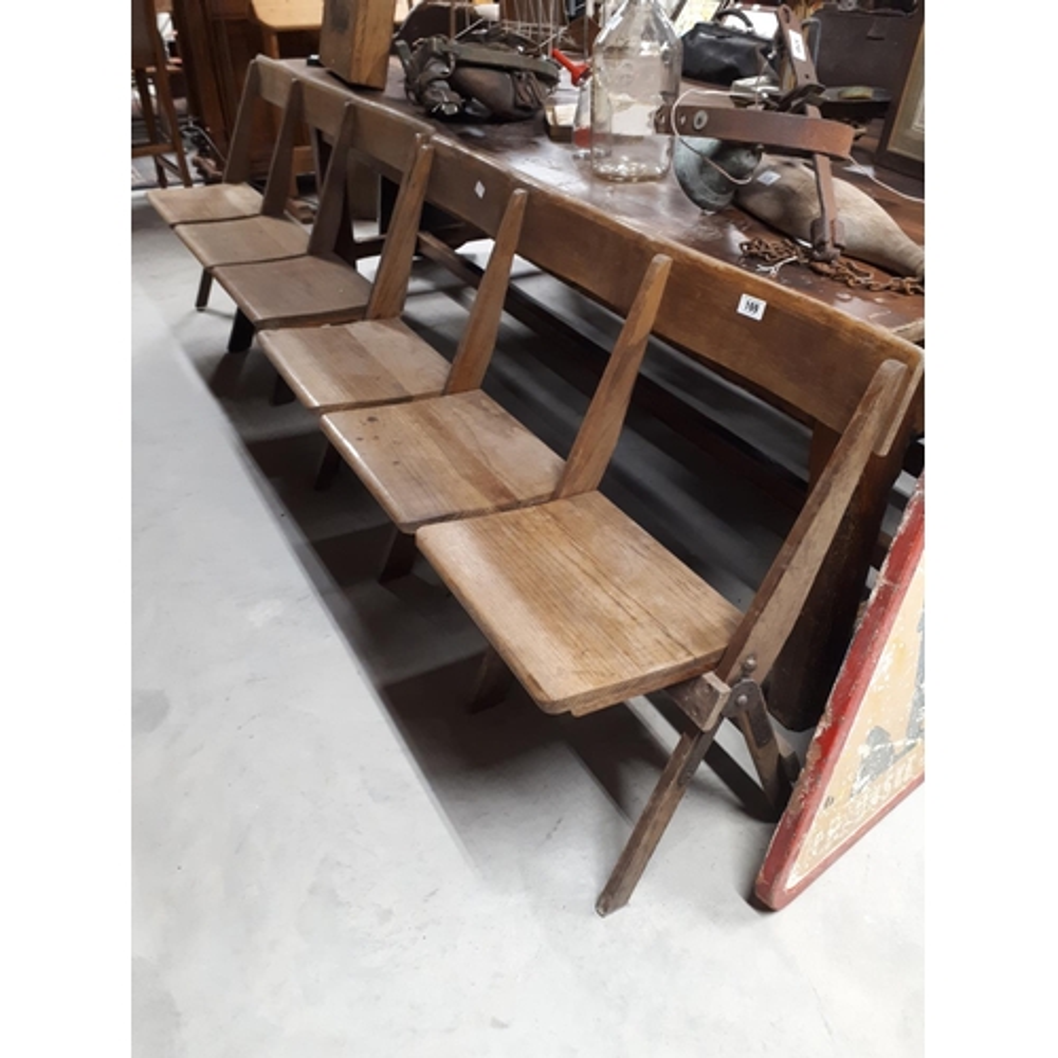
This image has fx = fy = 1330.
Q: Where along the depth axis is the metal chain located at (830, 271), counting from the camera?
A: approximately 213 centimetres
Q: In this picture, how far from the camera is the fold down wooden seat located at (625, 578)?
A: approximately 208 centimetres
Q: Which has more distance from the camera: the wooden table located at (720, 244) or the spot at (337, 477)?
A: the spot at (337, 477)
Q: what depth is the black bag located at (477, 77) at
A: approximately 301 centimetres
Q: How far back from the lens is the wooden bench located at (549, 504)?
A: approximately 226 centimetres
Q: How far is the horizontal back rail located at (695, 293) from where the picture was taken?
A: approximately 213 centimetres
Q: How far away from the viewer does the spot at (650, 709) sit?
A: approximately 247 centimetres
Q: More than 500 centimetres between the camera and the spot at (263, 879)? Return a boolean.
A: false
